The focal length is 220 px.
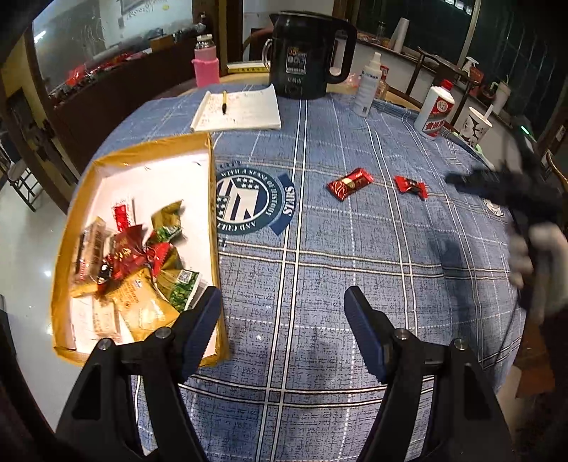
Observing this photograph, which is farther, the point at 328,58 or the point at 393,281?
the point at 328,58

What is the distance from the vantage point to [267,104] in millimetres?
410

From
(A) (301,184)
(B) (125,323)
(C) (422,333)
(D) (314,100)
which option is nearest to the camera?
(B) (125,323)

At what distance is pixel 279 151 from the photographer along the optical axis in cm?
34.5

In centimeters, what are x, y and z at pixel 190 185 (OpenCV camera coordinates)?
(-13.1, -7.1, 29.0)

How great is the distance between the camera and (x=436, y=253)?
10.48 inches

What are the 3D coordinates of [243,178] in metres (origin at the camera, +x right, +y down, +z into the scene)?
(-0.056, -0.081, 0.306)

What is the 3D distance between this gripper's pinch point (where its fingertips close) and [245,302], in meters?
0.100

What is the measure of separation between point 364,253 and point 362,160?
188 millimetres

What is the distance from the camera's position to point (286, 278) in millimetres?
235

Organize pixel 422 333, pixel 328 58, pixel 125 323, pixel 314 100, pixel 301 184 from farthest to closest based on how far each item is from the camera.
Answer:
pixel 314 100
pixel 328 58
pixel 301 184
pixel 422 333
pixel 125 323

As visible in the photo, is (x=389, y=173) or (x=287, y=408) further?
(x=389, y=173)

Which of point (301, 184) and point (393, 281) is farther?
point (301, 184)

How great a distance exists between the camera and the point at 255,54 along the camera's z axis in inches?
54.08

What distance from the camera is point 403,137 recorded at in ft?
1.419

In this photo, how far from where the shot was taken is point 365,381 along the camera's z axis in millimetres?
178

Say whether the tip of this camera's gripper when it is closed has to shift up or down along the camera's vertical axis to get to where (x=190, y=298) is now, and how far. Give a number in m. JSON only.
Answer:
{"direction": "down", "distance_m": 0.027}

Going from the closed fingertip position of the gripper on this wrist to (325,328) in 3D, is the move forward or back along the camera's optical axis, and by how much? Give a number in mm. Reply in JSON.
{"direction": "forward", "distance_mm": 76}

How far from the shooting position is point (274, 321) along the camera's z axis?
0.207 metres

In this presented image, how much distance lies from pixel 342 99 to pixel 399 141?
7.40 inches

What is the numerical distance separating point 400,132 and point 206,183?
467 mm

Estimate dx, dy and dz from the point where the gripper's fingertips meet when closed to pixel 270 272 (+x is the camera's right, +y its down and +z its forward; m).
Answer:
(-0.012, 0.006, 0.106)

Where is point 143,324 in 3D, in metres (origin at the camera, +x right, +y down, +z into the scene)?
(-0.131, 0.086, 0.165)

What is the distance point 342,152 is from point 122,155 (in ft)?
1.254

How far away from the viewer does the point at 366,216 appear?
0.289 m

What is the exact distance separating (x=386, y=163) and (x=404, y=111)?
0.271m

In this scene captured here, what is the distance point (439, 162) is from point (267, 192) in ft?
1.380
